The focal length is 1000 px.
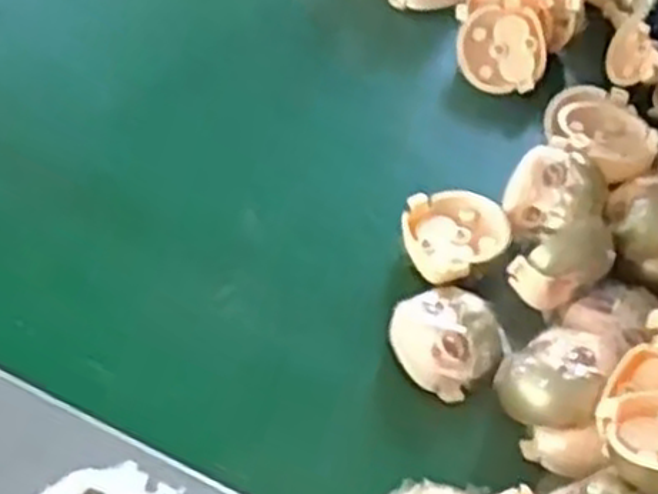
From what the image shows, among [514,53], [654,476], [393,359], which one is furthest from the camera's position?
[514,53]

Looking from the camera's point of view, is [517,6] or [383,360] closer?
[383,360]

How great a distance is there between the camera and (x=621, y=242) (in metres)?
0.446

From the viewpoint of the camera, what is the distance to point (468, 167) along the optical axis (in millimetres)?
513

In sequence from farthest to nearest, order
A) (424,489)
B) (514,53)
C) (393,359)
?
(514,53), (393,359), (424,489)

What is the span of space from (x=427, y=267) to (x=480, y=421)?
76mm

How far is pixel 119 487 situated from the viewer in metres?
0.367

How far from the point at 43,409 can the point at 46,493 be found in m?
0.035

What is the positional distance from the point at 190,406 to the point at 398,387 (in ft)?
0.288

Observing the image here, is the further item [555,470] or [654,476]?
[555,470]

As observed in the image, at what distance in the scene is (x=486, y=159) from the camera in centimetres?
51.6

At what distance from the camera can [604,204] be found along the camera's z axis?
458 mm

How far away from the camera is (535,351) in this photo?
0.400 metres

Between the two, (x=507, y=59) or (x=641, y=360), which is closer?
(x=641, y=360)

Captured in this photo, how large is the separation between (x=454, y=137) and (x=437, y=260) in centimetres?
9.9

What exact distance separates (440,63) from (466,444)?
0.238 m

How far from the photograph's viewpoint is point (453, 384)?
0.418 metres

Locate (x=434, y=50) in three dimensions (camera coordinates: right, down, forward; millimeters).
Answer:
(60, -111, 568)

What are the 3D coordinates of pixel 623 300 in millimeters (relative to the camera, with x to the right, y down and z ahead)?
(128, 23, 426)

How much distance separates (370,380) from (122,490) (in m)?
0.115

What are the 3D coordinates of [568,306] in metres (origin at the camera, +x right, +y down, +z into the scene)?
(0.106, 0.026, 0.434)

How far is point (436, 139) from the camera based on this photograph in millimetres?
526

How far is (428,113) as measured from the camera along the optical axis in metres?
0.537
